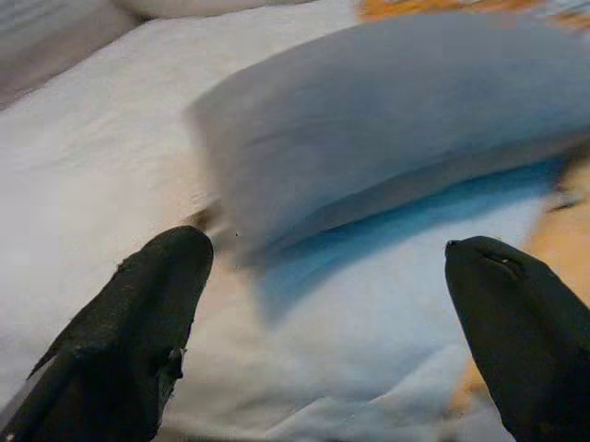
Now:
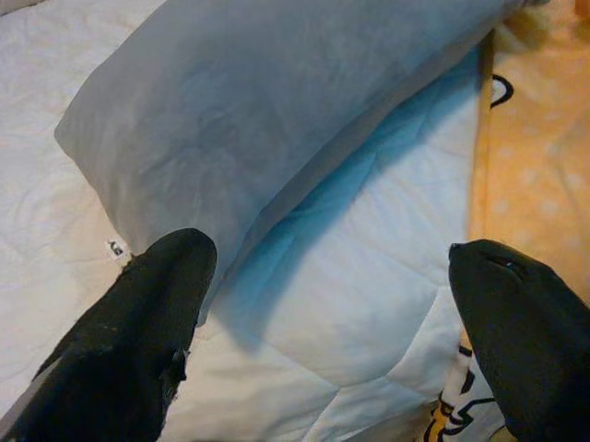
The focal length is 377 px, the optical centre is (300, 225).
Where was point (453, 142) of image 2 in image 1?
[507, 226]
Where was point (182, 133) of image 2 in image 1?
[286, 124]
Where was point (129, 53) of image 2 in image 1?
[268, 61]
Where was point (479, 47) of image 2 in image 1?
[562, 157]
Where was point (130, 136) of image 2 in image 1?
[246, 115]
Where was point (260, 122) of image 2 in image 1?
[347, 139]
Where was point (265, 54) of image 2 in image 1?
[371, 92]
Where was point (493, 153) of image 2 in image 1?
[541, 246]
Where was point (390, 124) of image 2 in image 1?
[455, 193]
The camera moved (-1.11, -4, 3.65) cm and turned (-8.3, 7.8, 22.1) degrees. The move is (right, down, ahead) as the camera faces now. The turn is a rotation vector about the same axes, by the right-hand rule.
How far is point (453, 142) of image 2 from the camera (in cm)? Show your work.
In image 1: (507, 226)
Lens distortion: small
Corrected for the turn = (507, 226) rotated by (8.3, -7.8, -22.1) degrees = (425, 108)
Parallax in y = 108 − 142 = -34 px
Pixels from centre = 108 − 225 = -117 px
Depth = (focal length × move down − pixels from centre × move ahead) / parallax = (377 × (-4) − (-117) × 3.65) / (-34) = (-1508 − (-427.05)) / (-34) = -1080.95 / (-34) = 31.8 cm
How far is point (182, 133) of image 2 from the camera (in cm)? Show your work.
In image 1: (286, 124)
Lens distortion: small
Corrected for the turn = (286, 124) rotated by (8.3, -7.8, -22.1) degrees = (182, 85)
Parallax in y = 85 − 133 = -48 px
Pixels from centre = 85 − 225 = -140 px
Depth = (focal length × move down − pixels from centre × move ahead) / parallax = (377 × (-4) − (-140) × 3.65) / (-48) = (-1508 − (-511)) / (-48) = -997 / (-48) = 20.8 cm
